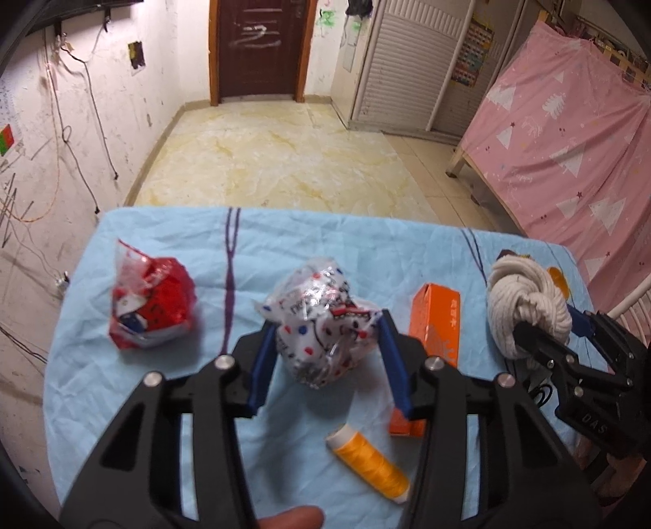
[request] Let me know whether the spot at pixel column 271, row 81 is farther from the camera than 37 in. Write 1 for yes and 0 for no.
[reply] 1
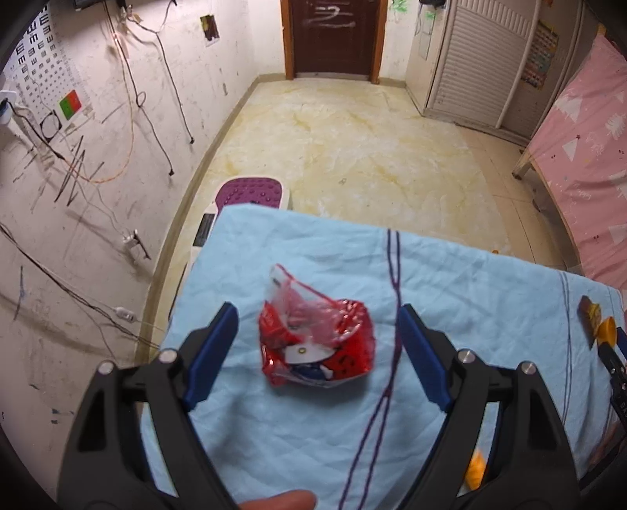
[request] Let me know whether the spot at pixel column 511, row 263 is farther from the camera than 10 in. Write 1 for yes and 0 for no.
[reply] 0
